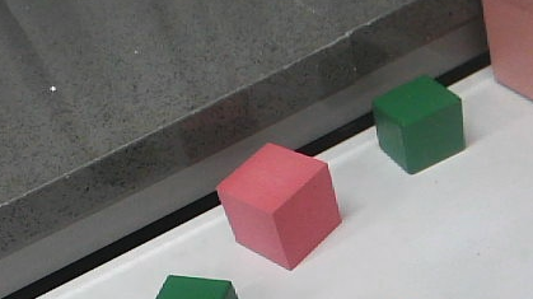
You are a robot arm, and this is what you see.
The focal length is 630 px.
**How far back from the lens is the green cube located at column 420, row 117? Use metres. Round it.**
approx. 0.46 m

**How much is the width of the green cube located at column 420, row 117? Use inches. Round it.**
approx. 3 in

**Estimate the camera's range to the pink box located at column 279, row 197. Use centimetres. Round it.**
approx. 43 cm

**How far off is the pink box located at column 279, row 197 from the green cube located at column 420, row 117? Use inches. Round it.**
approx. 5 in

